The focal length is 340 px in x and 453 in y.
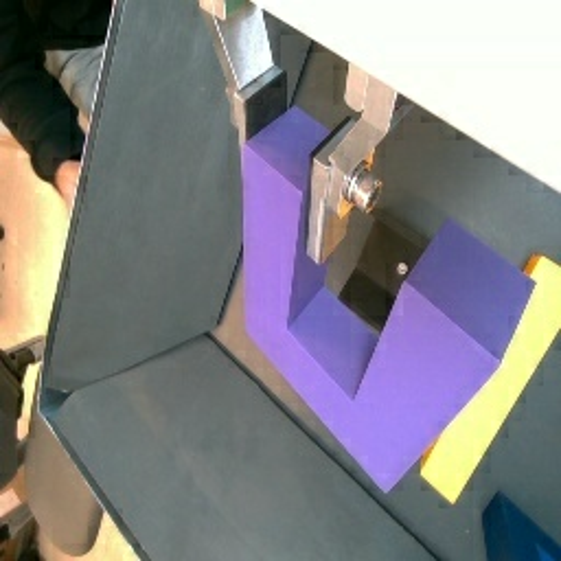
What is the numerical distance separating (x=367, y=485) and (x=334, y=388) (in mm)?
319

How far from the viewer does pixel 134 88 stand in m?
0.314

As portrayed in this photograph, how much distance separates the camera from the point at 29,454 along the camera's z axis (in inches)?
52.47

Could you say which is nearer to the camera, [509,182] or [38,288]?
[509,182]

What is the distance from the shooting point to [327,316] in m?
0.177

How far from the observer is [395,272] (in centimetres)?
38.9

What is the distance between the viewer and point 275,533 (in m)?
0.404

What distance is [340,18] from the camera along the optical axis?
7.3 cm

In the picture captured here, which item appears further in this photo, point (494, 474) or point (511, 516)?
point (494, 474)

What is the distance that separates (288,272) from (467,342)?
0.074 m

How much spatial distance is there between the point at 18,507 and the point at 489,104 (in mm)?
2855

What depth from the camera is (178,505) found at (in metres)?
0.416

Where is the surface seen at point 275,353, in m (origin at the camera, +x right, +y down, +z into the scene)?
(0.000, 0.031, 0.193)

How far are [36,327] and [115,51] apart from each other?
2.136 m

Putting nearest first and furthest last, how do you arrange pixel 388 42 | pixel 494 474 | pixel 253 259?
pixel 388 42, pixel 253 259, pixel 494 474

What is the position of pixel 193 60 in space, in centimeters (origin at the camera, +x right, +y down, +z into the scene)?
(-8.0, -16.3, 33.6)

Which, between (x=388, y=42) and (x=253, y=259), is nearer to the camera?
(x=388, y=42)

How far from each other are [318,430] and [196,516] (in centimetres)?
17.1

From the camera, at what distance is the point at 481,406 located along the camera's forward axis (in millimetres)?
335

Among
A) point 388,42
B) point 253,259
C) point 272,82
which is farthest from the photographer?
point 253,259

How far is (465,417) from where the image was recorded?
342 mm

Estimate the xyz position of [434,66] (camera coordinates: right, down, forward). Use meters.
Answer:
(0.031, -0.030, 0.064)

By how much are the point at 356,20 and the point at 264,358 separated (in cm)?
42.9
